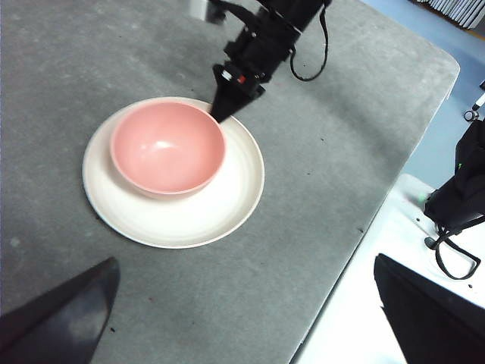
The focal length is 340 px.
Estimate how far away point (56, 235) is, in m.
0.364
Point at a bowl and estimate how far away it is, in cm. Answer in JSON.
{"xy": [167, 147], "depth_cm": 45.1}
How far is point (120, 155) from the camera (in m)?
0.404
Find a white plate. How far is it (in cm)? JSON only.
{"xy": [198, 219], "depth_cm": 40.8}
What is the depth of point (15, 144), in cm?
41.3
